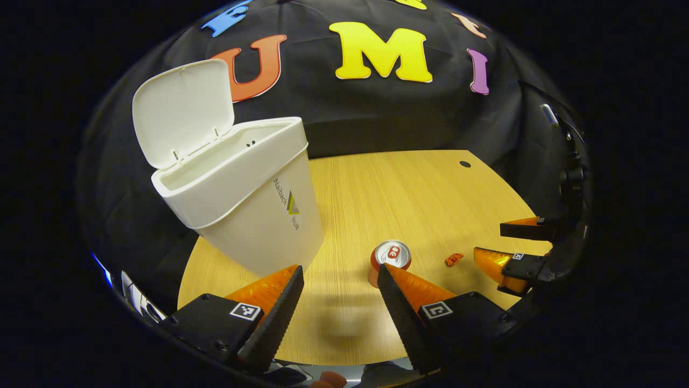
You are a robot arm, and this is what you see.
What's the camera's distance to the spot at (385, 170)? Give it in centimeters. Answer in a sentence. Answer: From the lens, the spot at (385, 170) is about 56.5 centimeters away.
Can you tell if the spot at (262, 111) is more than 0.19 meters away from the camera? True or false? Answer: true
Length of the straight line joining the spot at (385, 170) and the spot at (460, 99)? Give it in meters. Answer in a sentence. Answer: In the real scene, the spot at (385, 170) and the spot at (460, 99) are separated by 0.492 meters, point to point.
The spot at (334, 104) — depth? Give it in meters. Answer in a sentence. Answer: From the viewpoint of this photo, the spot at (334, 104) is 0.476 meters away.
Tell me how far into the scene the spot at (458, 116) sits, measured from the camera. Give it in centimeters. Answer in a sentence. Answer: In this image, the depth of the spot at (458, 116) is roughly 52.2 centimeters.
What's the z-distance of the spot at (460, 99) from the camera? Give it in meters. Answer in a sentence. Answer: The camera is separated from the spot at (460, 99) by 0.466 meters.
